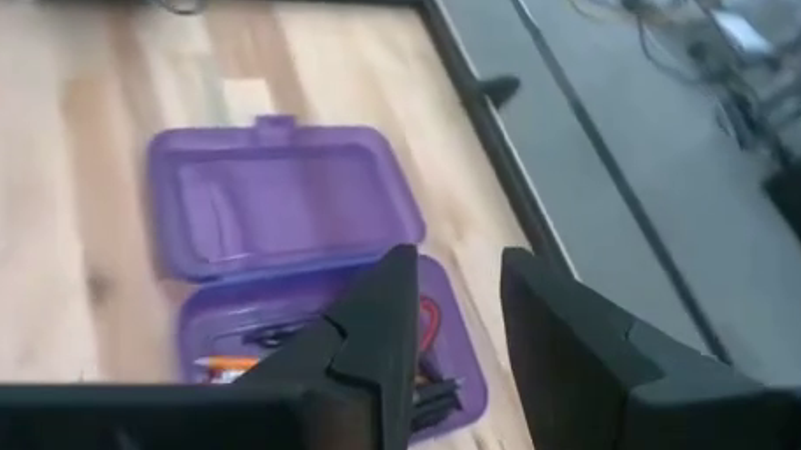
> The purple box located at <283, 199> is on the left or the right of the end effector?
left
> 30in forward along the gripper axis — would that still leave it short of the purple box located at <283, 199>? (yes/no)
no
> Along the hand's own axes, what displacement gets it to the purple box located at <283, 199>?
left 4.8in, down 5.6in, forward 14.0in
